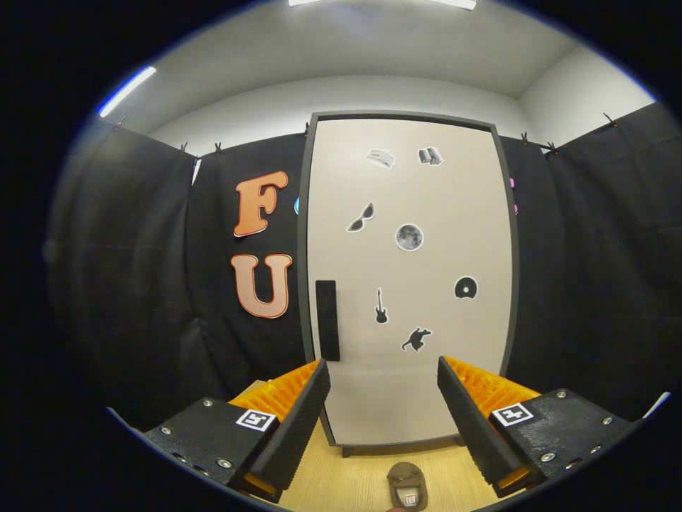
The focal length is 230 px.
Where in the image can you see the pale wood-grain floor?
(344,483)

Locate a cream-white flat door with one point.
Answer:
(437, 399)

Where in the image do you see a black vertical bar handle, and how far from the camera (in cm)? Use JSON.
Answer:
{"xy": [327, 320], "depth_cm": 33.3}

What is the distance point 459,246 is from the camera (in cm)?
33.6

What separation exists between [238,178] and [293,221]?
429mm

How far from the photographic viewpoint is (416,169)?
0.349 m

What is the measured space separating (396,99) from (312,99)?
48.3 centimetres

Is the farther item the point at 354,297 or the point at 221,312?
the point at 221,312

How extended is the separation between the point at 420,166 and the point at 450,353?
0.370m

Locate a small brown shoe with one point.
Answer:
(408, 486)

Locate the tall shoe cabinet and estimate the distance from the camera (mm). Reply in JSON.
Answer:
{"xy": [408, 284], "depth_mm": 346}

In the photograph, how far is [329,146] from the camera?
0.369 metres

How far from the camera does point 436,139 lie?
34.6cm

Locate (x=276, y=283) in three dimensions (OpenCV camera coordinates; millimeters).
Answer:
(-271, 127, 941)

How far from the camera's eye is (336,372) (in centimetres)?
35.6

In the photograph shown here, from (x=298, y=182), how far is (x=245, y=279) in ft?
1.742

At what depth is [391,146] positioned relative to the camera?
1.168ft

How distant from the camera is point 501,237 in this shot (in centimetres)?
32.5

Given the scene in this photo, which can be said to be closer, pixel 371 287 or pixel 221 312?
pixel 371 287

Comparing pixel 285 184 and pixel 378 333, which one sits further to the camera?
pixel 285 184

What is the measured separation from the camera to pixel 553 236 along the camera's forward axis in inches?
29.15

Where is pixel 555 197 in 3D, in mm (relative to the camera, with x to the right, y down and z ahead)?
(998, -349, 724)
